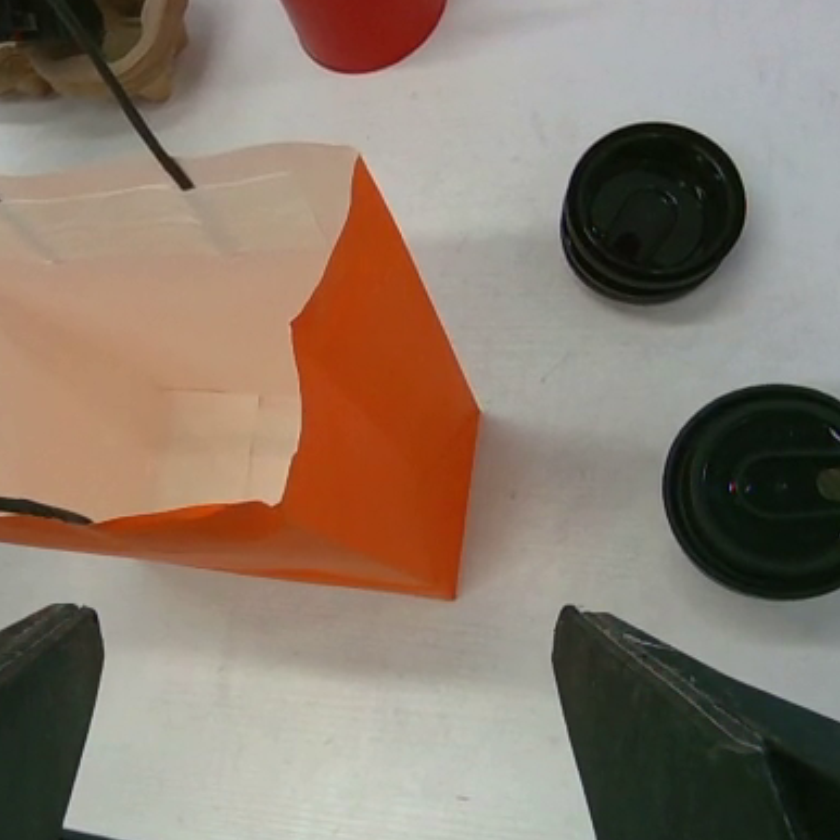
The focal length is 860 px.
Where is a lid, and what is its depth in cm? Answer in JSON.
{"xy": [782, 491], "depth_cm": 33.4}
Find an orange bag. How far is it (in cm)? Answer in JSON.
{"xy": [213, 372], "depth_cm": 48.6}
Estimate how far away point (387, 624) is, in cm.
48.2
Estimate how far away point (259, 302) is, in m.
0.349
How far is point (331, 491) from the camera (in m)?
0.264
